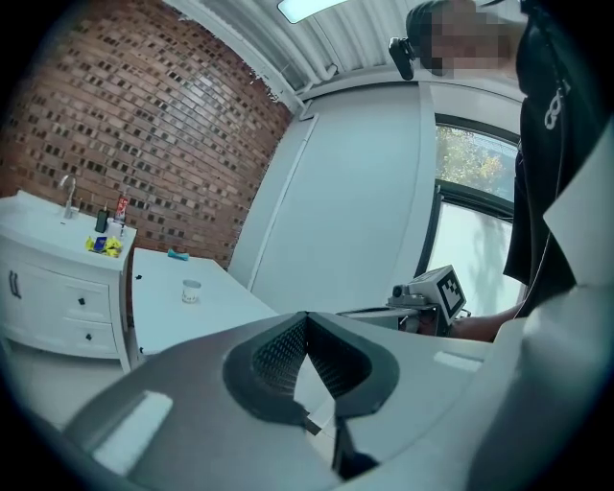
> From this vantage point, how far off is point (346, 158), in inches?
About 36.0in.
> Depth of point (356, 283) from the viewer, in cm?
About 72.4cm.
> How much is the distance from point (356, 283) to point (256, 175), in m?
About 1.291m.
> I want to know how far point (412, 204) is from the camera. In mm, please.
About 621mm.
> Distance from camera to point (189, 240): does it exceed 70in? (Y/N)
N.
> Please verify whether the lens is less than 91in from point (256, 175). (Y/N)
Y.
